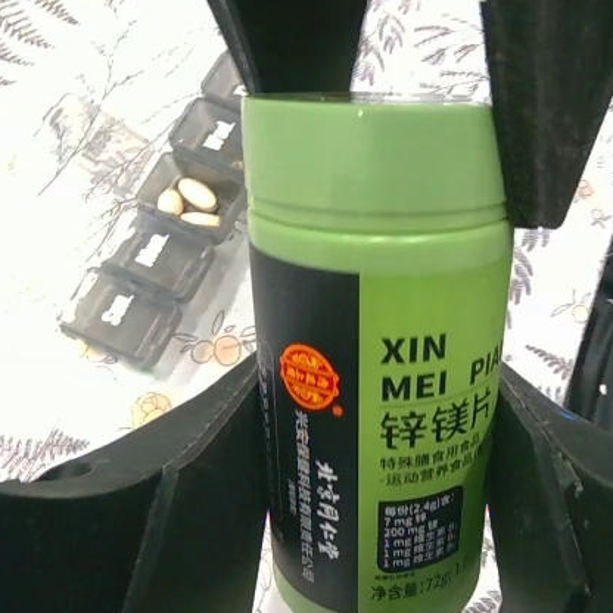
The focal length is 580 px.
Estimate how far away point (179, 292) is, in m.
0.224
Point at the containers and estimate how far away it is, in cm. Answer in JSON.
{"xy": [161, 240], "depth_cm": 22.8}
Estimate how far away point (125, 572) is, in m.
0.062
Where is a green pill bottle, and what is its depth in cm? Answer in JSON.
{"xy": [375, 366], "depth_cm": 9.3}
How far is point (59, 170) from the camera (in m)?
0.256
